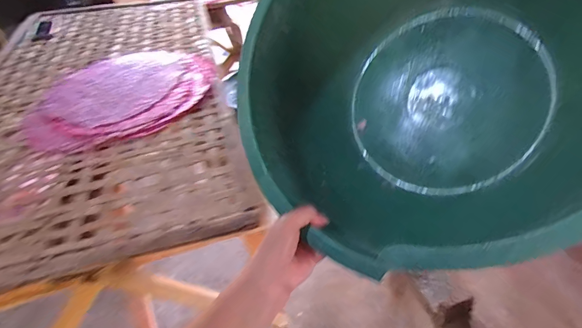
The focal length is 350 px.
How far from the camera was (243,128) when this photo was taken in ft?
1.461

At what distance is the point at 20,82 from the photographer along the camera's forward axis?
0.956m

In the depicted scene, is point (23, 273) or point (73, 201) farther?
point (73, 201)

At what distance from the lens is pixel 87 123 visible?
0.759 m

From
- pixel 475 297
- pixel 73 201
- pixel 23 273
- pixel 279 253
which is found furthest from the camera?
pixel 475 297

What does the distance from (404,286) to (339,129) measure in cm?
112.3

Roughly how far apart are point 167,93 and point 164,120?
101 mm

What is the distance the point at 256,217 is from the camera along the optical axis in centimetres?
52.5

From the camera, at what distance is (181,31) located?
3.776ft

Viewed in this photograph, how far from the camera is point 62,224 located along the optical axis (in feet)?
1.861

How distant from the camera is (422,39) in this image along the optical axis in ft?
1.792

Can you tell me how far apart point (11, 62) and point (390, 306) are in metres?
1.535

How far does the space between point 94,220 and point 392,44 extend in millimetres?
551

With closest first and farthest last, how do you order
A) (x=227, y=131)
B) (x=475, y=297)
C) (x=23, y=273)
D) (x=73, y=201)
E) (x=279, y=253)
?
1. (x=279, y=253)
2. (x=23, y=273)
3. (x=73, y=201)
4. (x=227, y=131)
5. (x=475, y=297)

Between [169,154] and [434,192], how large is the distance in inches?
18.32

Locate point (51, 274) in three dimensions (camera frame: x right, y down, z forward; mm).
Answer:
(-334, 154, 494)

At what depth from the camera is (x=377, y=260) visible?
0.342m

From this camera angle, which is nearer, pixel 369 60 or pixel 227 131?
pixel 369 60

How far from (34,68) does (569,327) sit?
80.74 inches

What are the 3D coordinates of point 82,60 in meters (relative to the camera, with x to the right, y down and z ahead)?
(-0.601, -0.297, 1.022)

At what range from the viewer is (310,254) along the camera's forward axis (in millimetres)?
392

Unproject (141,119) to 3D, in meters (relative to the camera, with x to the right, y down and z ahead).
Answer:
(-0.320, -0.095, 0.761)

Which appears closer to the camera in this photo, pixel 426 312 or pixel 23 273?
pixel 23 273
